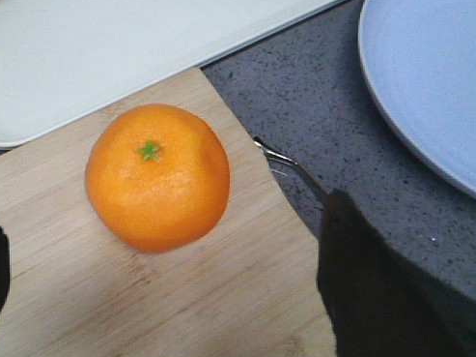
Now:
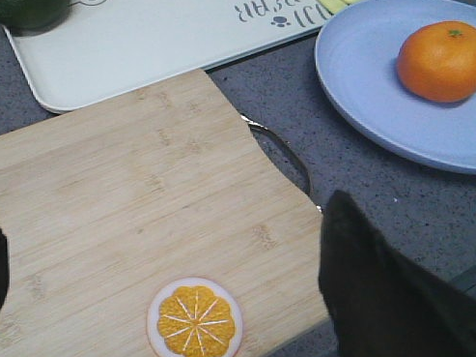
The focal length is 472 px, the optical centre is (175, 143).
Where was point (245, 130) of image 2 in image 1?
[263, 169]
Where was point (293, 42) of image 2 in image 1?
[322, 12]
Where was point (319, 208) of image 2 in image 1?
hidden
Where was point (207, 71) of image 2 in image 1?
[204, 67]
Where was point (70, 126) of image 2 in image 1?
[12, 175]
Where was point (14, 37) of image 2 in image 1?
out of view
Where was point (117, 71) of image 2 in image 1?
[79, 72]
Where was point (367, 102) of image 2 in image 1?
[431, 107]
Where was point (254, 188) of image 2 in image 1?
[280, 271]
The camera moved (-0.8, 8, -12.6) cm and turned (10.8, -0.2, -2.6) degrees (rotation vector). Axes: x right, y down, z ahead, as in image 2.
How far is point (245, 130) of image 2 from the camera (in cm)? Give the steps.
In image 1: (263, 169)
Lens distortion: small
With the camera's turn undone = (263, 169) rotated by (-10.8, 0.2, 2.6) degrees = (264, 264)
Shift in y = 264 - 130 = 134 px
Pixels from centre = 264 - 143 = 121 px
Depth = (focal length * move down - pixels from centre * move ahead) / shift = (472 * 8 - 121 * (-12.6)) / 134 = (3776 - (-1524.6)) / 134 = 5300.6 / 134 = 39.6 cm
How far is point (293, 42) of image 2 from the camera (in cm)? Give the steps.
In image 1: (322, 12)
Lens distortion: small
With the camera's turn undone = (322, 12) rotated by (-10.8, 0.2, 2.6) degrees = (323, 111)
Shift in y = 111 - 42 = 69 px
Pixels from centre = 111 - 143 = -32 px
Depth = (focal length * move down - pixels from centre * move ahead) / shift = (472 * 8 - (-32) * (-12.6)) / 69 = (3776 - 403.2) / 69 = 3372.8 / 69 = 48.9 cm
